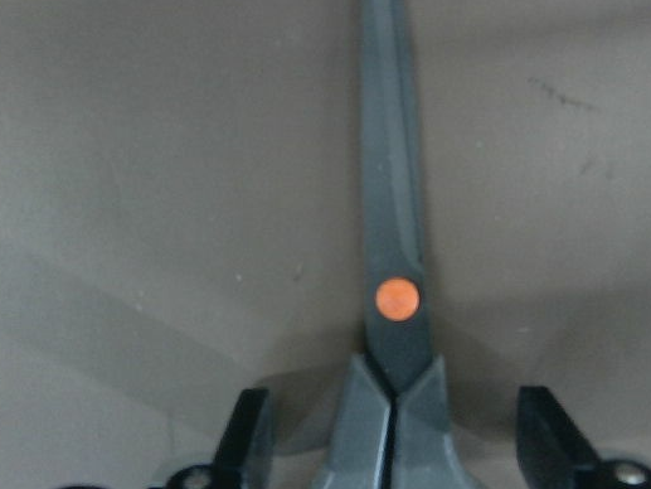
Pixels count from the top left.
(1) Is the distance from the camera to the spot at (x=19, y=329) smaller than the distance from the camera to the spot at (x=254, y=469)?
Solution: Nope.
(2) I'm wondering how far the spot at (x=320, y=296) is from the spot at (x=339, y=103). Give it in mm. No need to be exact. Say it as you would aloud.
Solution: Forty-seven millimetres.
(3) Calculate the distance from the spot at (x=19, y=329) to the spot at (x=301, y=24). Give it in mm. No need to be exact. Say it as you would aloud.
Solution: One hundred two millimetres.
